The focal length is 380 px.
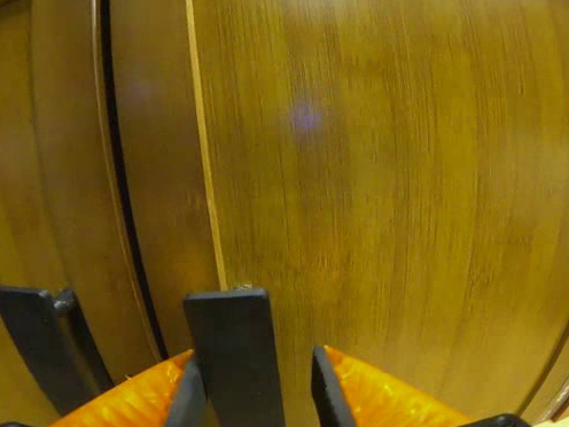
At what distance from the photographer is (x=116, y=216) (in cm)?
14.2

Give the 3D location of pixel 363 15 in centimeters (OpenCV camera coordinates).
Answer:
(3.3, -8.7, 12.3)

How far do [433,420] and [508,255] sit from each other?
0.123m

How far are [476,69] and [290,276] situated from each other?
0.434ft

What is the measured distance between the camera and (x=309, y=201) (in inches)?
5.83

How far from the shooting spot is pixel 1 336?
0.161 m

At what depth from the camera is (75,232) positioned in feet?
0.468

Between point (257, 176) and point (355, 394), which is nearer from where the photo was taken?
point (355, 394)

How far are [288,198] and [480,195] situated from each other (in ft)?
0.295

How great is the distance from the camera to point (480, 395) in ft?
0.704

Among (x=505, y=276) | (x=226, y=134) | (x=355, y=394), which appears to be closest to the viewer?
(x=355, y=394)

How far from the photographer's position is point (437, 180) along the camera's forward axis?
149 mm

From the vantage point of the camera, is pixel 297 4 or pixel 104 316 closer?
pixel 297 4

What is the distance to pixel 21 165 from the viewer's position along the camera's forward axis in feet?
0.429

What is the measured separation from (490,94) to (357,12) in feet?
0.234

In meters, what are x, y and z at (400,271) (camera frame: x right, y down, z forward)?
(0.055, 0.031, 0.164)

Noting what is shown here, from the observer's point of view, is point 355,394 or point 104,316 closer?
point 355,394

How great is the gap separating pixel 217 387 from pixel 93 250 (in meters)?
0.086

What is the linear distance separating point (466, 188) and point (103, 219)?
0.160 meters

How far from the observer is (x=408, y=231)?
15.7 centimetres

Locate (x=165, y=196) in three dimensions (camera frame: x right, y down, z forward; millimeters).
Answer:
(-47, -7, 139)

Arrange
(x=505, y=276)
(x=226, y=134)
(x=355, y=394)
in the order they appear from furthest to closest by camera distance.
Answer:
(x=505, y=276) → (x=226, y=134) → (x=355, y=394)

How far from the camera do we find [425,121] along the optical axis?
0.458ft
